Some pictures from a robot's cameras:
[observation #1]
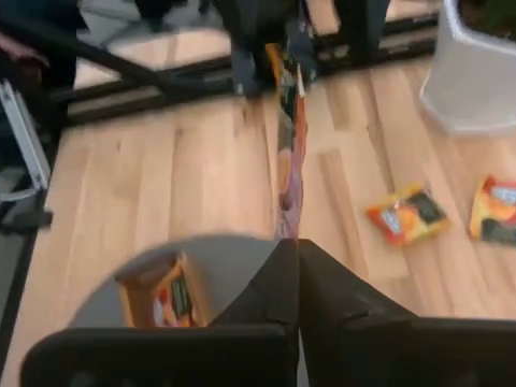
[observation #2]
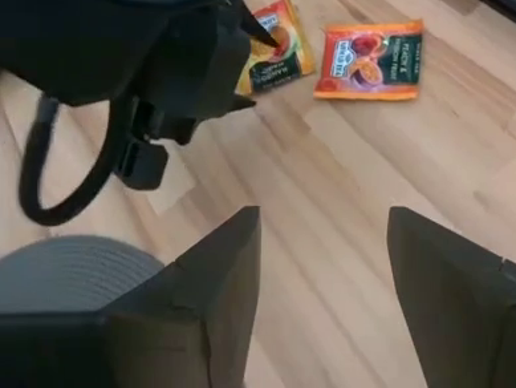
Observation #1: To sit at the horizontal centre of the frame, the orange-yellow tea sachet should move left.
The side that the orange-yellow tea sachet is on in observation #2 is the right.
